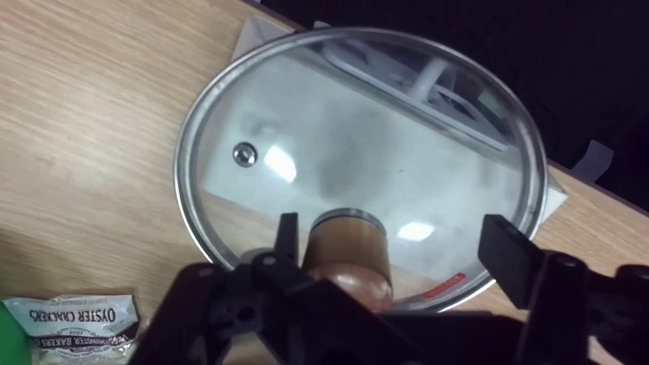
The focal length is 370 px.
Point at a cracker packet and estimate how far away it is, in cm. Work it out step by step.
Position in the image: (79, 327)
Endpoints: (24, 330), (137, 329)
Size in pixels = √((137 - 24)² + (330 - 329)²) = 113 px
True size ≈ 8.7 cm
Distance from the camera = focal length × true size / size in pixels = 370 × 8.7 / 113 = 28.5 cm
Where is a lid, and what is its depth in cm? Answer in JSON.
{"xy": [355, 119], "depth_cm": 17.1}
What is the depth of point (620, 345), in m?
0.113
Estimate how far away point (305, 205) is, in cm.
18.9
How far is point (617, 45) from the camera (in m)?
0.964
